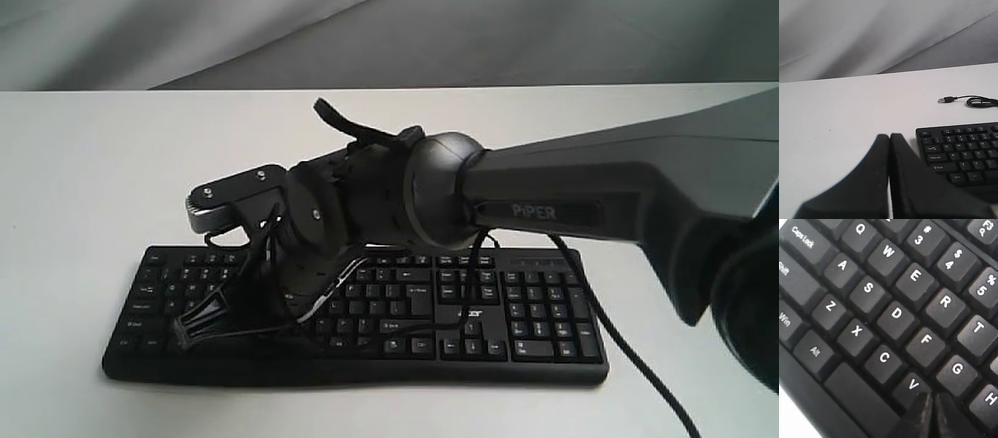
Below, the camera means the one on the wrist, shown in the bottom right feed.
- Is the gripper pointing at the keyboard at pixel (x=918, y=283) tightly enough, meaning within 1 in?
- no
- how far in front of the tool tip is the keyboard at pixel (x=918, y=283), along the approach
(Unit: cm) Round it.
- I'd say 3 cm.
